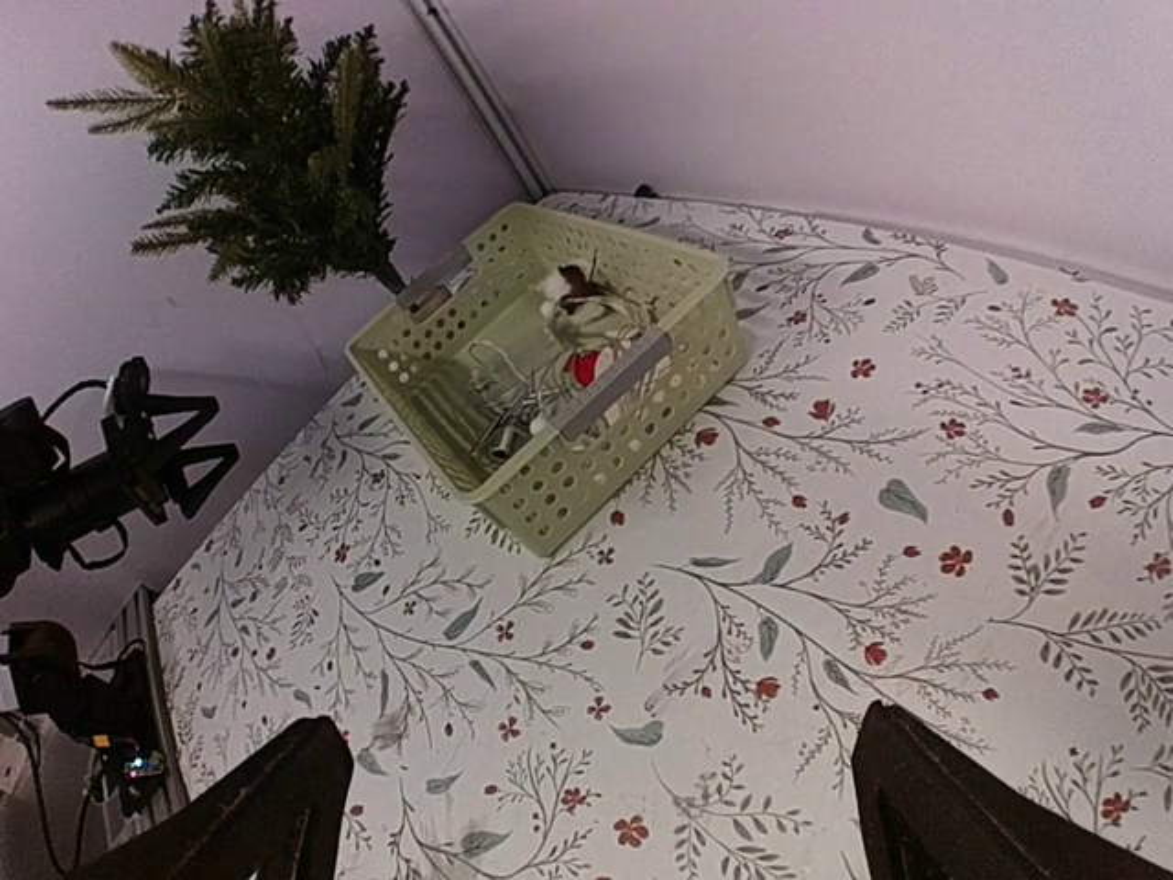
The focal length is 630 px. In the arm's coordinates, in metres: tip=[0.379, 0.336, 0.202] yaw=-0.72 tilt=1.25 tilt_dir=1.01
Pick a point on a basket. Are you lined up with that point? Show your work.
Basket: at (587, 484)
Going straight down, the gripper lands at: (791, 842)
Offset right in the picture ~ -0.080 m
Offset up in the picture ~ 0.211 m
Picture right, in the arm's axes = (cos(yaw), sin(yaw)) = (cos(-0.72), sin(-0.72)) = (0.752, -0.659)
Picture up, in the arm's axes = (-sin(yaw), cos(yaw)) = (0.659, 0.752)
Move = offset right * picture right + offset up * picture up = -0.080 * (0.752, -0.659) + 0.211 * (0.659, 0.752) = (0.079, 0.211) m
New position = tip + move = (0.379, 0.336) + (0.079, 0.211) = (0.458, 0.547) m
Length of the move = sqrt(0.079**2 + 0.211**2) = 0.225 m
Lined up (within 0.02 m)? 0.225 >= 0.02, so no
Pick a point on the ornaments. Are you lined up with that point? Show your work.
Ornaments: at (583, 312)
Going straight down, the gripper lands at: (791, 842)
Offset right in the picture ~ -0.083 m
Offset up in the picture ~ 0.394 m
Picture right, in the arm's axes = (cos(yaw), sin(yaw)) = (cos(-0.72), sin(-0.72)) = (0.752, -0.659)
Picture up, in the arm's axes = (-sin(yaw), cos(yaw)) = (0.659, 0.752)
Move = offset right * picture right + offset up * picture up = -0.083 * (0.752, -0.659) + 0.394 * (0.659, 0.752) = (0.197, 0.351) m
New position = tip + move = (0.379, 0.336) + (0.197, 0.351) = (0.576, 0.687) m
Length of the move = sqrt(0.197**2 + 0.351**2) = 0.403 m
Lined up (within 0.02 m)? 0.403 >= 0.02, so no
